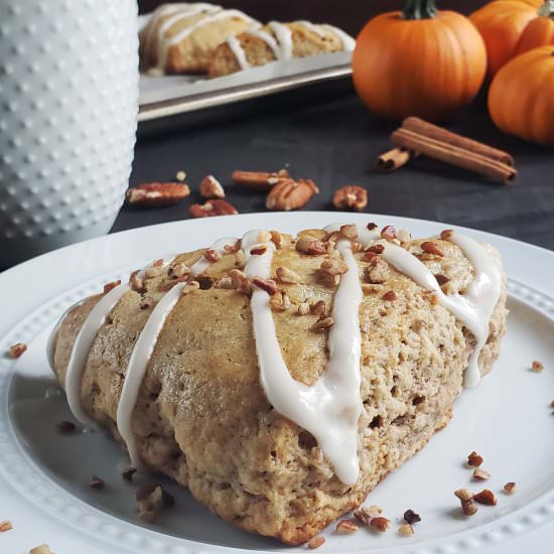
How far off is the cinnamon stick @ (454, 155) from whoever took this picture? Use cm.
59.6 cm
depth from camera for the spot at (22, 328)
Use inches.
15.6 in
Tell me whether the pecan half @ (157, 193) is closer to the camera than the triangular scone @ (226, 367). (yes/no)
no
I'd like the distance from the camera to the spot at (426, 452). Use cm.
35.1 cm
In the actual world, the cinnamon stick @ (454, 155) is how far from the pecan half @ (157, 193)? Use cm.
13.7 cm
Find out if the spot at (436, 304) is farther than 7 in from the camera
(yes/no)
yes
